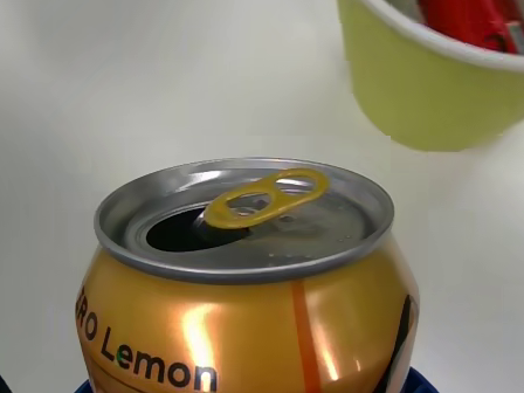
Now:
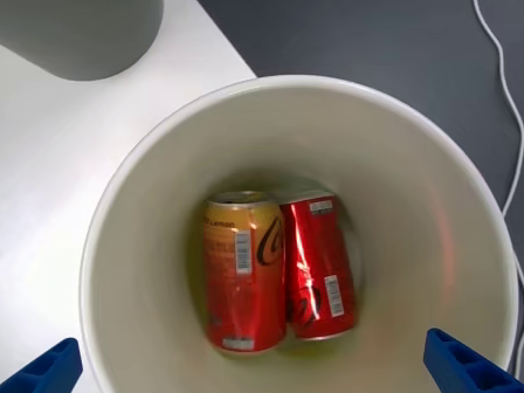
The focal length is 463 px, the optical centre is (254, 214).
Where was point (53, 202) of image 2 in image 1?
[203, 49]
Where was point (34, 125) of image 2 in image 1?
out of view
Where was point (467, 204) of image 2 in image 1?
out of view
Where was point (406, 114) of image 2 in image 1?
out of view
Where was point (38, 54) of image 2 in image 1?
out of view
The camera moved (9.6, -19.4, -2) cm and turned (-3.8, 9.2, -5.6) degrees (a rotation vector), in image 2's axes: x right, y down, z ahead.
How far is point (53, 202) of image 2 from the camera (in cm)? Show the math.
Same point in image 1: (203, 49)
Lens distortion: small
With the camera's turn undone = (203, 49) rotated by (3.8, -9.2, 5.6) degrees = (142, 0)
Parallax in y = 0 - 202 = -202 px
Pixels from centre = 0 - 214 = -214 px
Depth = (focal length · move down - pixels from centre · move ahead) / parallax = (463 · (-19.4) - (-214) · (-2)) / (-202) = (-8982.2 - 428) / (-202) = -9410.2 / (-202) = 46.6 cm
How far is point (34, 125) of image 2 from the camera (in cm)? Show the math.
Same point in image 1: out of view, so can't triangulate
Depth ≈ 46.7 cm
